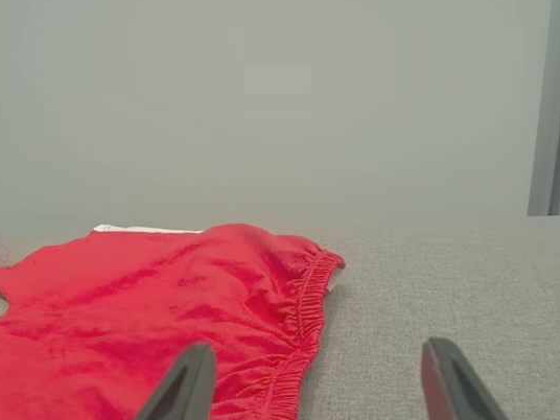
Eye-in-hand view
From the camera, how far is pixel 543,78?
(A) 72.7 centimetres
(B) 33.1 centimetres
(A)
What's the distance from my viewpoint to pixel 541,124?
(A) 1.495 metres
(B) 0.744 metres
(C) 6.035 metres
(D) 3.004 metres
(B)
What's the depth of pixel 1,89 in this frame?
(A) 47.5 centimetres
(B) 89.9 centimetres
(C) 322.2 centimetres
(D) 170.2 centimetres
(B)
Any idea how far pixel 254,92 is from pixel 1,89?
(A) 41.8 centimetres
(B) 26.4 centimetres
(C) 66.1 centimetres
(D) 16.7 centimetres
(A)
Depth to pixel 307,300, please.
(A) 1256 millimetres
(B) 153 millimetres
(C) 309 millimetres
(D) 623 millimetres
(C)
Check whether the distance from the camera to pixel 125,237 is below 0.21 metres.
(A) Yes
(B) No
(B)
